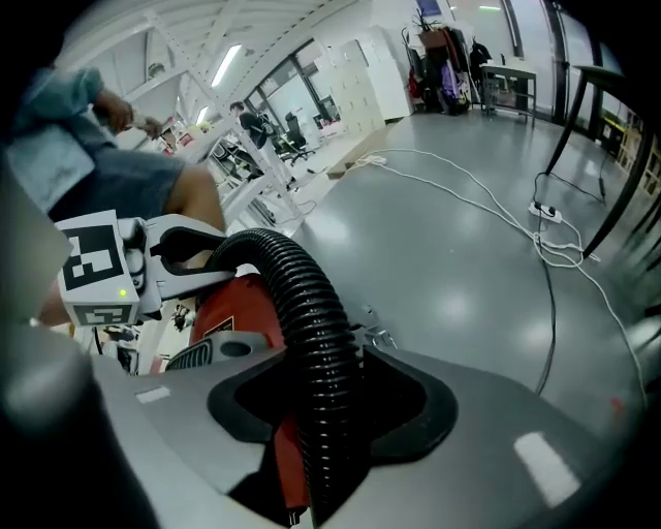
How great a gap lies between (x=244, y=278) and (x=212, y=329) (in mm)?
72

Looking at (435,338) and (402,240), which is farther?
(402,240)

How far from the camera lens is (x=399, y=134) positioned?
4.532ft

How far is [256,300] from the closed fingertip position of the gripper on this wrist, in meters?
0.078

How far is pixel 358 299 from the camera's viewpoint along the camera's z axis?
1.894ft

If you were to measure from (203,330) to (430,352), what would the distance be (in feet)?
1.756

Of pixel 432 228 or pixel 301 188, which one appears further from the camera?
pixel 301 188

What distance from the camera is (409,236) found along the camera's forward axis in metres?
0.631

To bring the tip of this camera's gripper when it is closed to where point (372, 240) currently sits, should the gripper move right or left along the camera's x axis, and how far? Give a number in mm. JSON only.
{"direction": "right", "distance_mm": 200}

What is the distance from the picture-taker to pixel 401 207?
2.428 feet

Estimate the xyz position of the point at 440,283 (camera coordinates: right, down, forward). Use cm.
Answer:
(38.0, 5.5, 47.4)

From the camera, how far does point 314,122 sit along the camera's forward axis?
10.542ft

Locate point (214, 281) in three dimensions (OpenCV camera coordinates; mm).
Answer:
(-138, 16, 160)

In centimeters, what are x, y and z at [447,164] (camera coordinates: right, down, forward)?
(78.1, -68.8, 78.4)

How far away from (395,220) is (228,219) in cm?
83.8

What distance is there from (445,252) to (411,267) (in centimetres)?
15.0

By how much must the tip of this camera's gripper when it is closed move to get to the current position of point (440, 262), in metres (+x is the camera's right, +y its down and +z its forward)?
(0.416, -0.071, 0.405)

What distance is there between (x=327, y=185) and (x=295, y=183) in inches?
34.02

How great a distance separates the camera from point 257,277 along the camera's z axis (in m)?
0.164

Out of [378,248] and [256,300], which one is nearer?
[256,300]

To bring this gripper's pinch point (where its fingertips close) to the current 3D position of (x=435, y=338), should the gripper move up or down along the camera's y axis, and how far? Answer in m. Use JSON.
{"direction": "down", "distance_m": 0.161}

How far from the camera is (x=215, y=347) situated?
10.0 cm

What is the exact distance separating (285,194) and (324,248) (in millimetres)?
457

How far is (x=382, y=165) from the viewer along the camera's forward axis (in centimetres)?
103.0

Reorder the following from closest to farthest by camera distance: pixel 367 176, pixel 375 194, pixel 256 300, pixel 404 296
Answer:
1. pixel 256 300
2. pixel 404 296
3. pixel 375 194
4. pixel 367 176

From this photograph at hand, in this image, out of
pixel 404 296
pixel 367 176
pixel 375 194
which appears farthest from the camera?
pixel 367 176

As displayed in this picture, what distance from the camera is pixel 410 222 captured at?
26.21 inches
